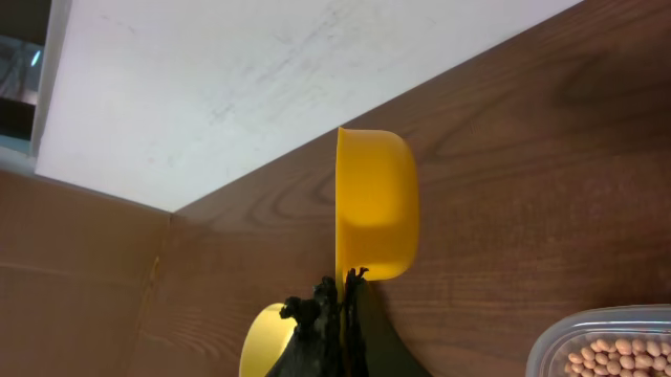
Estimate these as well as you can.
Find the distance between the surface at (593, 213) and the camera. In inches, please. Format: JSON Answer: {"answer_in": 9.8}
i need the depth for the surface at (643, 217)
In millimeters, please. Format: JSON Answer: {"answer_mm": 227}
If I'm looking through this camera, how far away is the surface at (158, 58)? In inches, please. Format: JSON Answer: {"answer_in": 16.9}
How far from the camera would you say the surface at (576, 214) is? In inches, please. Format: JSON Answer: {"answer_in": 10.1}
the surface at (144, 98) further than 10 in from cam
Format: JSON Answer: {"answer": true}
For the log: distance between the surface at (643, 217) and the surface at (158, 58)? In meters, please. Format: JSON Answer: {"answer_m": 0.509}
